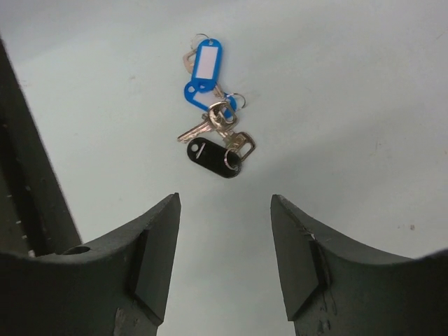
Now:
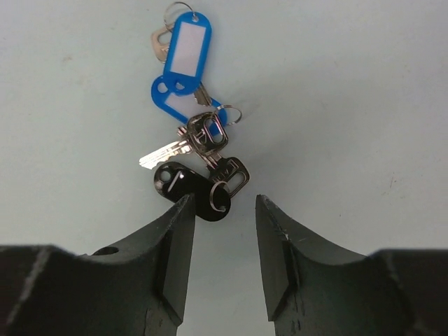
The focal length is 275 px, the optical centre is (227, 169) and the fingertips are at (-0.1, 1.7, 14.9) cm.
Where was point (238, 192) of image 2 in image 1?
[247, 156]
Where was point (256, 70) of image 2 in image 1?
[256, 71]
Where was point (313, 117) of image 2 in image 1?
[303, 99]
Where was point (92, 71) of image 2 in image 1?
[146, 84]
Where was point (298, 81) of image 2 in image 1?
[288, 75]
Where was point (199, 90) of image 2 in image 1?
[215, 88]
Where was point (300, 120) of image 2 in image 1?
[292, 102]
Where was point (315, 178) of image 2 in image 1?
[309, 145]
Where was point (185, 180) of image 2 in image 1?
[209, 149]
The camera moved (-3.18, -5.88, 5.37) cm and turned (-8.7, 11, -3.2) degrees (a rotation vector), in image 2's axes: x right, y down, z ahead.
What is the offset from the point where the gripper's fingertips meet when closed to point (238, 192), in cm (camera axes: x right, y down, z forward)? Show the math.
In image 1: (247, 156)
Lens distortion: small
Corrected for the turn = (247, 156) rotated by (8.7, -11, 3.2) degrees = (196, 113)
Parallax in y = 113 - 192 = -79 px
Pixels from centre = 113 - 169 = -56 px
Depth = (focal length * move down - pixels from centre * move ahead) / parallax = (275 * (-5.88) - (-56) * 5.37) / (-79) = (-1617 - (-300.72)) / (-79) = -1316.28 / (-79) = 16.7 cm
Right of the camera = (x - centre x) * depth / focal length = (238 - 227) * 16.7 / 275 = 0.7 cm
Down from the camera = (y - centre y) * depth / focal length = (192 - 169) * 16.7 / 275 = 1.4 cm
From the fingertips = (right, down, depth) - fingertips = (0.7, 1.4, 16.7) - (-0.1, 1.7, 14.9) = (0.8, -0.3, 1.8) cm
If I closed now, would that point be between the fingertips? maybe
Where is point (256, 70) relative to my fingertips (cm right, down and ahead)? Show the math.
In image 1: (256, 71)
Lens distortion: small
Corrected for the turn = (256, 71) rotated by (8.7, -11, 3.2) degrees = (210, 22)
Parallax in y = 22 - 70 = -48 px
Pixels from centre = 22 - 169 = -147 px
Depth = (focal length * move down - pixels from centre * move ahead) / parallax = (275 * (-5.88) - (-147) * 5.37) / (-48) = (-1617 - (-789.39)) / (-48) = -827.61 / (-48) = 17.2 cm
Right of the camera = (x - centre x) * depth / focal length = (256 - 227) * 17.2 / 275 = 1.8 cm
Down from the camera = (y - centre y) * depth / focal length = (70 - 169) * 17.2 / 275 = -6.2 cm
From the fingertips = (right, down, depth) - fingertips = (1.8, -6.2, 17.2) - (-0.1, 1.7, 14.9) = (1.9, -7.9, 2.3) cm
If I closed now, would that point be between the fingertips? no
